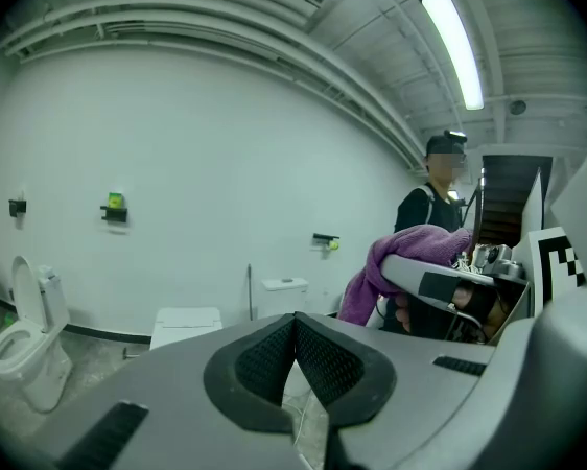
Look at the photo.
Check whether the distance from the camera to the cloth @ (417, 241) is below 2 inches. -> no
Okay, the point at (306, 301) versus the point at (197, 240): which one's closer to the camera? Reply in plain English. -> The point at (197, 240).
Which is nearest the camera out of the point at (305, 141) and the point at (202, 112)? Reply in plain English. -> The closer one is the point at (202, 112).
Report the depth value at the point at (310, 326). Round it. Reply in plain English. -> 3 inches or so.
